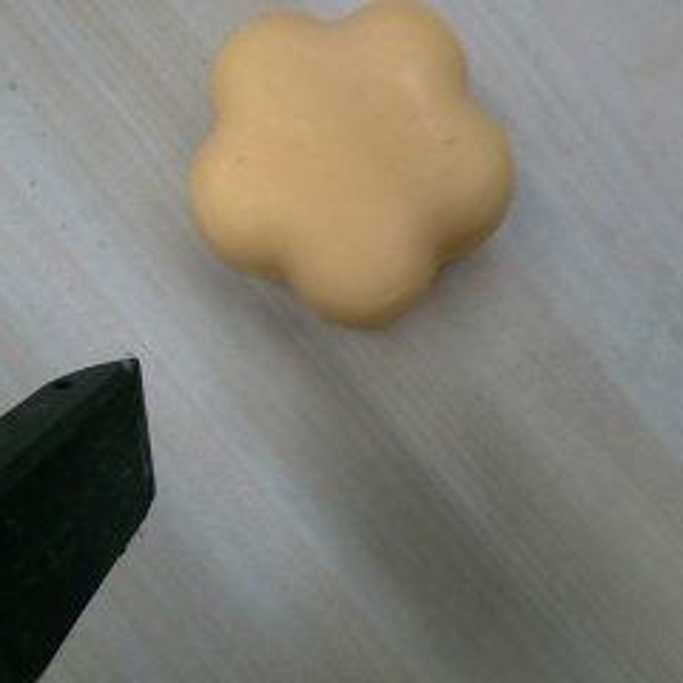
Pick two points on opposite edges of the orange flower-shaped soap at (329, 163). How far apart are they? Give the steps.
Physical size: about 6.0 cm
Endpoints: (227, 258), (459, 44)
Apparent size = sqrt((459 - 227)^2 + (258 - 44)^2) = 316 px
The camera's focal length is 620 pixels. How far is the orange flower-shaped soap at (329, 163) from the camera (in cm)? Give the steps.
Depth = focal length * physical size / apparent size = 620 * 6.0 / 316 = 11.8 cm
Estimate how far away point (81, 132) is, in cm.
14.9
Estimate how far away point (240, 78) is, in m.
0.115
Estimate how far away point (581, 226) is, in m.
0.151
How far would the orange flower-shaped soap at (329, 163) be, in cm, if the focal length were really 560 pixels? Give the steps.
Depth = focal length * physical size / apparent size = 560 * 6.0 / 316 = 10.6 cm
